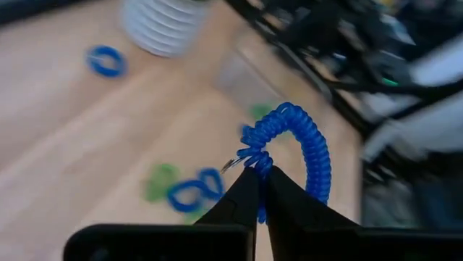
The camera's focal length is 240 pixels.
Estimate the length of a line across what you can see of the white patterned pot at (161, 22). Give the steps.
True span ≈ 13.2 cm
Edge pixels: (124, 28), (200, 28)
Apparent span = 200 - 124 = 76 px
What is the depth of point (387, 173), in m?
0.833
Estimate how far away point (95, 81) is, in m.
0.345
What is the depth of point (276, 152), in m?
0.508
